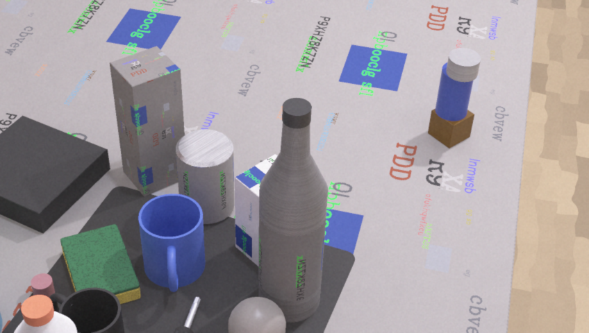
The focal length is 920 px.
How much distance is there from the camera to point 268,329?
1.031 m

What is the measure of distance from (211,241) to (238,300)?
106 millimetres

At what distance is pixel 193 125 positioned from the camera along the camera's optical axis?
1381mm

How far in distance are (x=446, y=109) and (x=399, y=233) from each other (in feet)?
0.703

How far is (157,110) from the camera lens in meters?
1.185

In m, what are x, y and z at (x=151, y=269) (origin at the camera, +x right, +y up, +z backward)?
(-0.176, -0.127, -1.133)

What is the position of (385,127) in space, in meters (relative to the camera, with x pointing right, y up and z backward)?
(0.138, 0.059, -1.392)

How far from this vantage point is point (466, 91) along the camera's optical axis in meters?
1.304

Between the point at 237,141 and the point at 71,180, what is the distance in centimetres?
25.5

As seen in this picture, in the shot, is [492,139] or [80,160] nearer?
[80,160]

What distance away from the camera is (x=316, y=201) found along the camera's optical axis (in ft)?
3.248

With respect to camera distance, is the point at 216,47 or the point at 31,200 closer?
the point at 31,200

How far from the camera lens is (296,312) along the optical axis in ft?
3.601

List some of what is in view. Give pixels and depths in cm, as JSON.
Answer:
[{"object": "cylinder", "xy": [42, 285], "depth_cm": 111.1}, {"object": "bottle", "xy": [292, 220], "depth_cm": 99.2}, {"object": "box", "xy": [45, 172], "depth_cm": 123.8}]

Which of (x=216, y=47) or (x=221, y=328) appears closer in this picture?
(x=221, y=328)

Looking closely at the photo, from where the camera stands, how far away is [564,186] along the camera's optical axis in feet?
8.296

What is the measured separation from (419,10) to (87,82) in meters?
0.601

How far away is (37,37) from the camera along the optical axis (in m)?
1.543
